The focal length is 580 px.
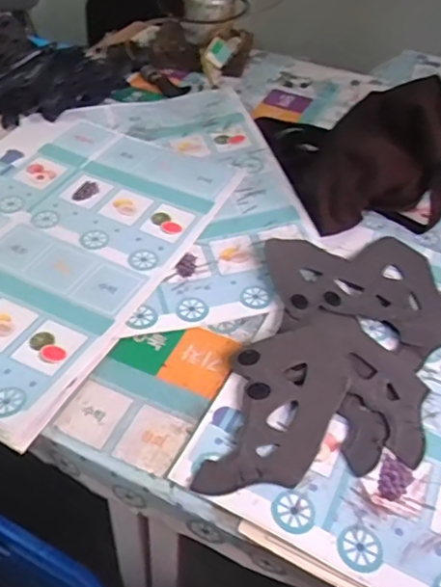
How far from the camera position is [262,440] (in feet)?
1.922

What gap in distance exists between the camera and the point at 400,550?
525 millimetres

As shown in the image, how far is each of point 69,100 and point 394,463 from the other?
0.761 meters

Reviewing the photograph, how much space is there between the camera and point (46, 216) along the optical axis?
795mm

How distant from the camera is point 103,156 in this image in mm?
888

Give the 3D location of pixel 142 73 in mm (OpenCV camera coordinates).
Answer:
(-142, -398, 1023)

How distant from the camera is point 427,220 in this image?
82.7cm

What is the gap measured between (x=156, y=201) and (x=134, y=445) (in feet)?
1.196

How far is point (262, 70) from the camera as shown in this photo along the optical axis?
1035mm

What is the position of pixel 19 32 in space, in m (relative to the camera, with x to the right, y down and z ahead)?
(-0.349, -0.454, 0.977)

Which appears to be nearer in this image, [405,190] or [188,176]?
[405,190]

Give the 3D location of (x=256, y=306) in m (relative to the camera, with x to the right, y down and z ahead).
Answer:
(0.044, 0.016, 0.709)

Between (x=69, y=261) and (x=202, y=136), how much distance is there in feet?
1.040

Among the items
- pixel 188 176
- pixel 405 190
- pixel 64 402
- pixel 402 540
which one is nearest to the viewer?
pixel 402 540

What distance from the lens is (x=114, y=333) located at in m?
0.667

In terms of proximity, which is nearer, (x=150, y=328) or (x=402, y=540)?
(x=402, y=540)

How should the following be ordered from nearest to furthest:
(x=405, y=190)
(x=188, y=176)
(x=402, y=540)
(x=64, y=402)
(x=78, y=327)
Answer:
(x=402, y=540)
(x=64, y=402)
(x=78, y=327)
(x=405, y=190)
(x=188, y=176)

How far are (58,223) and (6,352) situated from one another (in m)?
0.221

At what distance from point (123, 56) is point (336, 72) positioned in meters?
0.389

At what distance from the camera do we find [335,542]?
525mm

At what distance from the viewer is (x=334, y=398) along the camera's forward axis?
24.06 inches

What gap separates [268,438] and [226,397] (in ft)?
0.204
